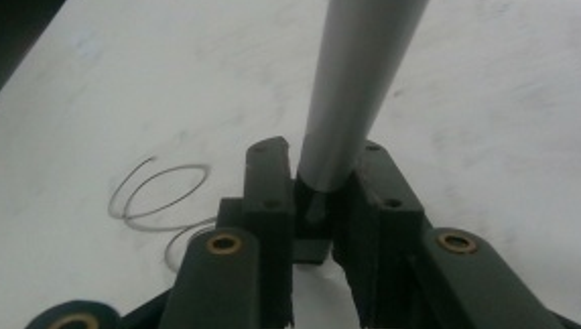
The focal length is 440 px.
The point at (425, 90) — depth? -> ~12.8 cm.
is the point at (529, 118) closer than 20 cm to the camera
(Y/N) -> Y.
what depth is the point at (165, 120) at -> ~17.0 cm.
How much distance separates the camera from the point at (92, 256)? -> ~15.7 cm.
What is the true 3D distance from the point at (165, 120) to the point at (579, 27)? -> ~13.7 cm.
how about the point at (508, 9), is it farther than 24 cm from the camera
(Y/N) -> N.
